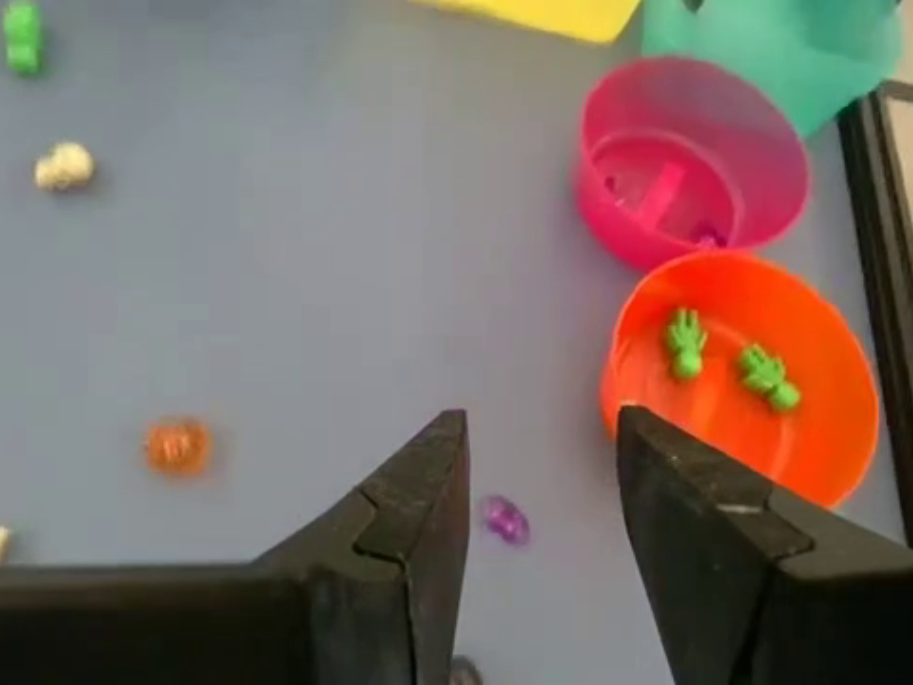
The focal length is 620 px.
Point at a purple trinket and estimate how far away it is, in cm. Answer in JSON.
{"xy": [506, 518], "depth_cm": 26.0}
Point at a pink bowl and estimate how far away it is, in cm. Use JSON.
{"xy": [723, 132], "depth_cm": 34.5}
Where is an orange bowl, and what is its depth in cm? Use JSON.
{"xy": [826, 457], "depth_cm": 26.8}
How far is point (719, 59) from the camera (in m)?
0.327
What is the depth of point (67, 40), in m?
0.322
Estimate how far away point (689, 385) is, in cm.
29.6
